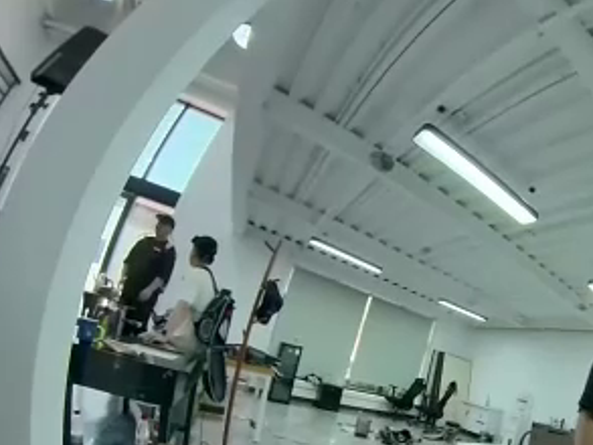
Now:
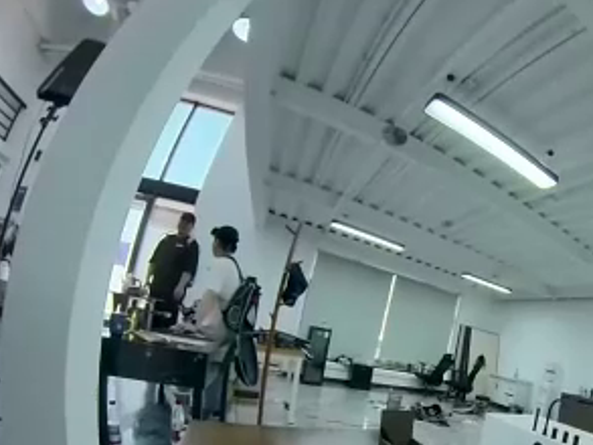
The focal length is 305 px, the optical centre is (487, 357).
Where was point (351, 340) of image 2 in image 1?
[321, 359]
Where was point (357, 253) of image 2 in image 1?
[334, 272]
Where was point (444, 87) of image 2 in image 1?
[434, 118]
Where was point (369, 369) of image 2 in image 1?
[338, 389]
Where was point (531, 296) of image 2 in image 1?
[505, 325]
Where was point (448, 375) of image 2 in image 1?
[419, 399]
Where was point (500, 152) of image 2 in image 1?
[485, 186]
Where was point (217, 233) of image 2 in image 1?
[196, 242]
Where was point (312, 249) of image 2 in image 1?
[289, 265]
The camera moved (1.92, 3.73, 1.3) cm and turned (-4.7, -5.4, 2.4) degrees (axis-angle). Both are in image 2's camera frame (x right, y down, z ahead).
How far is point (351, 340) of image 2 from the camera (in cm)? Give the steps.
Match in image 1: (321, 359)
Lens distortion: too large to triangulate
Depth by eye ≈ 472.3 cm
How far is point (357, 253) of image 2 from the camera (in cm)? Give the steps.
Match in image 1: (334, 272)
Lens distortion: too large to triangulate
Depth by eye ≈ 448.1 cm
